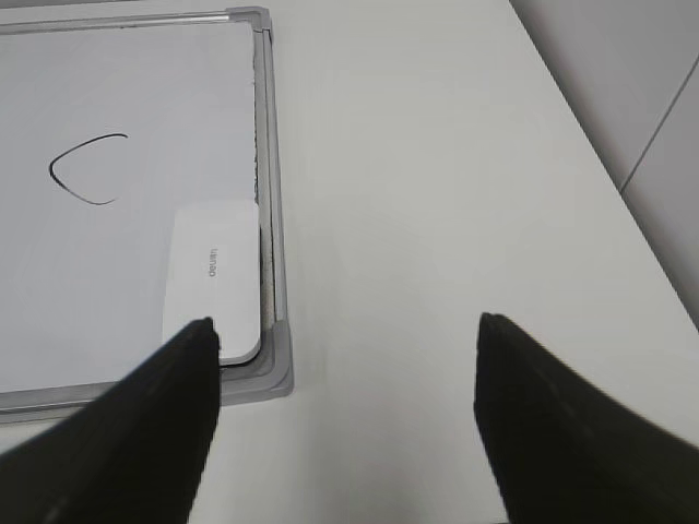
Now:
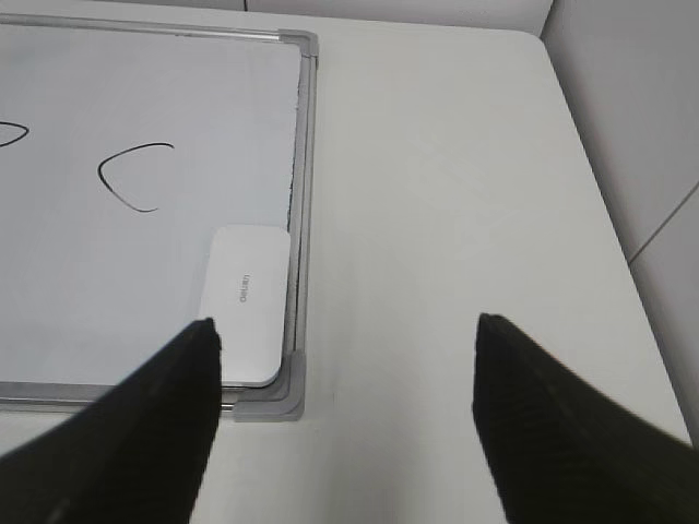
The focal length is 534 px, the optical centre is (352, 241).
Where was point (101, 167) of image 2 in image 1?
[52, 166]
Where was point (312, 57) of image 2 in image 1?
[265, 31]
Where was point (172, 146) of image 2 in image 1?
[125, 136]
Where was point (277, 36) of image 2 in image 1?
[227, 16]
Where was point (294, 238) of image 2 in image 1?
[263, 209]
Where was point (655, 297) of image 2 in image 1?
[652, 221]
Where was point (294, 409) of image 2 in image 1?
[282, 382]
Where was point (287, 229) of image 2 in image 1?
[256, 201]
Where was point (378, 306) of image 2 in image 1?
[361, 268]
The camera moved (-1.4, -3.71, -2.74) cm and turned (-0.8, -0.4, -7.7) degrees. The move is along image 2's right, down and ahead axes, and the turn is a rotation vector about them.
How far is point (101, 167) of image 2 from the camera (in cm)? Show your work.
In image 1: (52, 166)
Lens distortion: small
Corrected for the turn = (52, 166) rotated by (0.8, 0.4, 7.7) degrees = (69, 119)
Disparity in y = 119 - 167 = -48 px
Pixels from centre = 119 - 241 = -122 px
Depth = (focal length * move down - pixels from centre * move ahead) / disparity = (534 * (-3.71) - (-122) * (-2.74)) / (-48) = (-1981.14 - 334.28) / (-48) = -2315.42 / (-48) = 48.2 cm
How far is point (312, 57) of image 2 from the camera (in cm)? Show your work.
In image 1: (265, 31)
Lens distortion: small
Corrected for the turn = (265, 31) rotated by (0.8, 0.4, 7.7) degrees = (298, 13)
Disparity in y = 13 - 57 = -44 px
Pixels from centre = 13 - 241 = -228 px
Depth = (focal length * move down - pixels from centre * move ahead) / disparity = (534 * (-3.71) - (-228) * (-2.74)) / (-44) = (-1981.14 - 624.72) / (-44) = -2605.86 / (-44) = 59.2 cm
